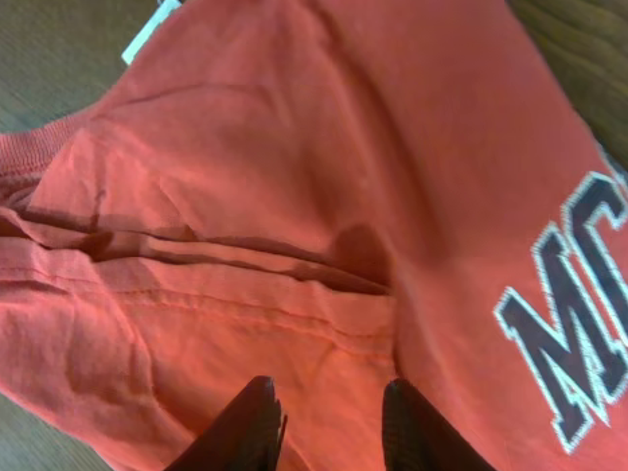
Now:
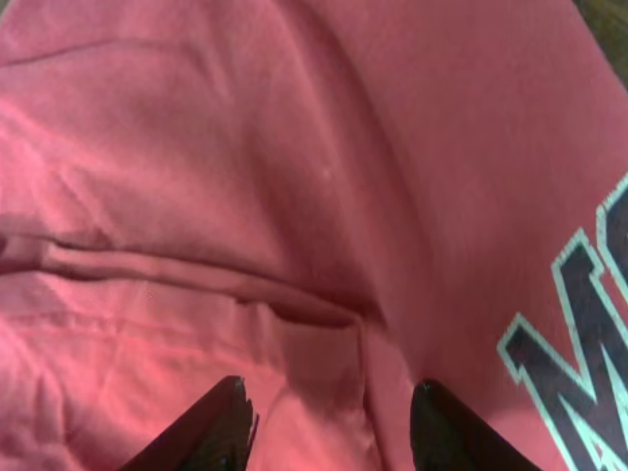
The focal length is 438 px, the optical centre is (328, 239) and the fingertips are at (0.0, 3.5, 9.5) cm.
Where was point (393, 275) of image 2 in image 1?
[415, 258]
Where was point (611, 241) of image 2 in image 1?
[575, 230]
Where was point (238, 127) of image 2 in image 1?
[297, 148]
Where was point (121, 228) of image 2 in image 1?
[204, 224]
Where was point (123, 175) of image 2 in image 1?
[207, 184]
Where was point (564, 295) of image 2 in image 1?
[542, 271]
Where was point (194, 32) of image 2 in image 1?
[266, 79]
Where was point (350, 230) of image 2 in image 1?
[382, 226]
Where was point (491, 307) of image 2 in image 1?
[488, 281]
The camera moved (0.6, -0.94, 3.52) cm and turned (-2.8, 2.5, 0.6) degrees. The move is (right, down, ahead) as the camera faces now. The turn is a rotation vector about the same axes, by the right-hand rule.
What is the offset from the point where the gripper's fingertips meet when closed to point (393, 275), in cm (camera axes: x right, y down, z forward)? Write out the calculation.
In image 1: (415, 258)
Lens distortion: small
With the camera's turn undone = (415, 258) rotated by (2.8, -2.5, -0.6) degrees = (395, 236)
Parallax in y = 236 − 275 = -39 px
Pixels from centre = 236 − 239 = -3 px
Depth = (focal length × move down − pixels from centre × move ahead) / parallax = (438 × (-0.94) − (-3) × 3.52) / (-39) = (-411.72 − (-10.56)) / (-39) = -401.16 / (-39) = 10.3 cm
Right of the camera = (x − centre x) × depth / focal length = (393 − 328) × 10.3 / 438 = 1.5 cm
Down from the camera = (y − centre y) × depth / focal length = (275 − 239) × 10.3 / 438 = 0.8 cm
From the fingertips = (right, down, depth) − fingertips = (1.5, 0.8, 10.3) − (0.0, 3.5, 9.5) = (1.5, -2.7, 0.8) cm
Between the fingers? no
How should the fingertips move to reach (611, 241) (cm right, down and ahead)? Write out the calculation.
In image 1: (575, 230)
Lens distortion: small
With the camera's turn undone = (575, 230) rotated by (2.8, -2.5, -0.6) degrees = (551, 207)
Parallax in x = 551 − 611 = -60 px
Pixels from centre = 551 − 328 = 223 px
Depth = (focal length × move right − pixels from centre × move ahead) / parallax = (438 × 0.6 − 223 × 3.52) / (-60) = (262.8 − 784.96) / (-60) = -522.16 / (-60) = 8.7 cm
Right of the camera = (x − centre x) × depth / focal length = (611 − 328) × 8.7 / 438 = 5.6 cm
Down from the camera = (y − centre y) × depth / focal length = (241 − 239) × 8.7 / 438 = 0.0 cm
From the fingertips = (right, down, depth) − fingertips = (5.6, 0.0, 8.7) − (0.0, 3.5, 9.5) = (5.6, -3.5, -0.8) cm
Between the fingers? no
